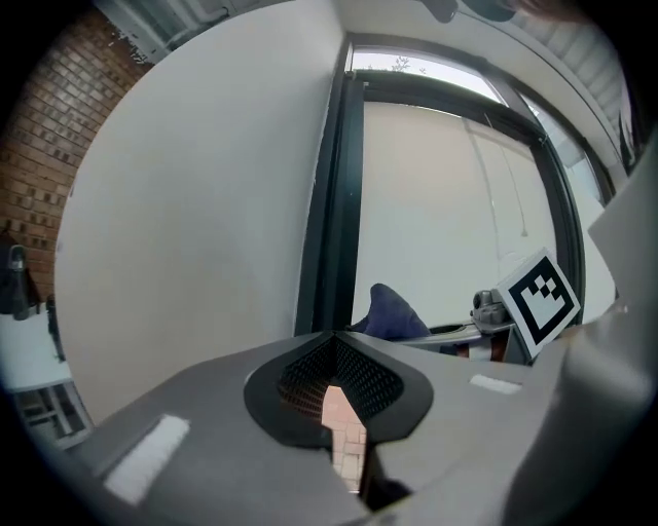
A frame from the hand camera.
[request] Report the depth value at the spot at (243, 365). Use cm. A rough figure will do. Tell me briefly.
[reply] The scene depth at the spot at (243, 365) is 6 centimetres.
[request] which one is more distant the spot at (372, 191) or the spot at (314, 369)
Answer in a sentence.
[reply] Of the spot at (372, 191) and the spot at (314, 369), the one sitting further away is the spot at (372, 191).
[request] How much distance separates the camera from the spot at (466, 233), in cm? A rough figure will do. Answer in a sentence.
[reply] The z-distance from the camera to the spot at (466, 233) is 30 centimetres.
[request] How far away does the spot at (401, 338) sit from the point where this was shot, in cm? A rough figure will do. Answer in a sentence.
[reply] Looking through the camera, the spot at (401, 338) is about 15 centimetres away.
